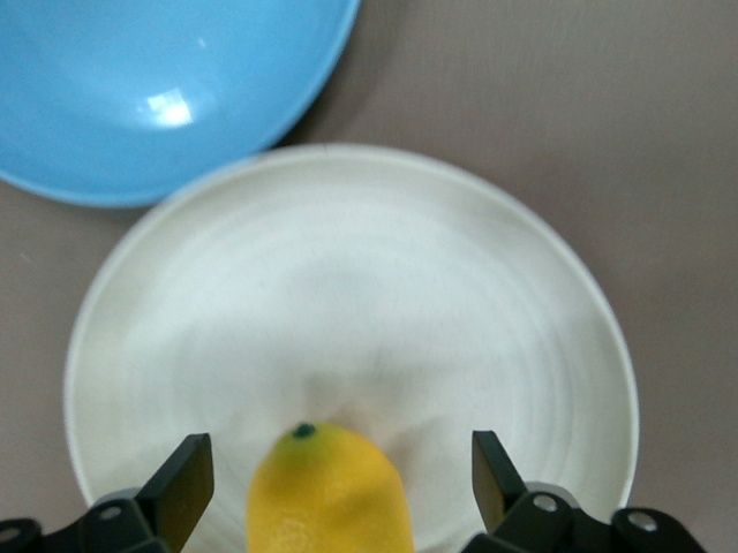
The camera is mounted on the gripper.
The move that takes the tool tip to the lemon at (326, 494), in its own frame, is 0.5 centimetres left, 1.3 centimetres down and 1.4 centimetres back.
